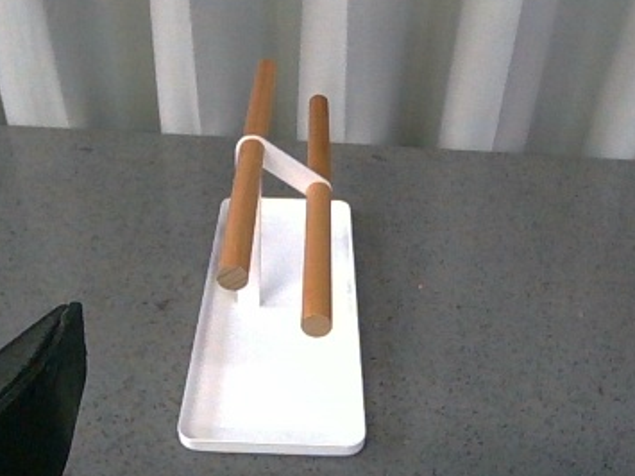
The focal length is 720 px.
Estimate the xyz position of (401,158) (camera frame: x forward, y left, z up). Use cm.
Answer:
(70.5, -8.3, 7.9)

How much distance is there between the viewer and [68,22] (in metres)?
0.66

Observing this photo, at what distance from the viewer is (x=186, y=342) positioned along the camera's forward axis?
480 mm

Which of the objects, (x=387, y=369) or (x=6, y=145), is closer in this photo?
(x=387, y=369)

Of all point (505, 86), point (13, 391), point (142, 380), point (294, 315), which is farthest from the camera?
point (505, 86)

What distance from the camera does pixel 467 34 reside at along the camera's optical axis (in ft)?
2.10

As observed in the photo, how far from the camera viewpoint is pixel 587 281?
0.56 meters

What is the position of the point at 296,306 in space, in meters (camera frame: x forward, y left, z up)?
(0.510, 0.015, -0.048)

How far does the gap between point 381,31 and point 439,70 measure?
0.253 feet

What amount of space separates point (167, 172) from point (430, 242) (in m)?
0.25

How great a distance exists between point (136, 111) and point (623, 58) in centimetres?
48.7

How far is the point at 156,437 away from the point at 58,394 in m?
0.35

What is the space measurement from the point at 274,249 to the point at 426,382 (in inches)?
6.49

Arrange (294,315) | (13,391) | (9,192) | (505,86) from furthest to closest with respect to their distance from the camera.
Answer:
(505,86) > (9,192) > (294,315) > (13,391)

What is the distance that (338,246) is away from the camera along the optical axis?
571 mm

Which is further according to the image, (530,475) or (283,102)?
(283,102)

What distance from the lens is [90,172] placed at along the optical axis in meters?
0.65

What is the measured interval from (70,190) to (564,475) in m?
0.45

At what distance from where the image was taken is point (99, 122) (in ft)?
2.41

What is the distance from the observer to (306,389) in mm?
449

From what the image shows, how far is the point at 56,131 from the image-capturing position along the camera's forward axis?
71.3 centimetres

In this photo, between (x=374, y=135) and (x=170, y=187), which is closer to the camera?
(x=170, y=187)

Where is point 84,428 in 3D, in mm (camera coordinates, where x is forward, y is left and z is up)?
(420, 135, -110)
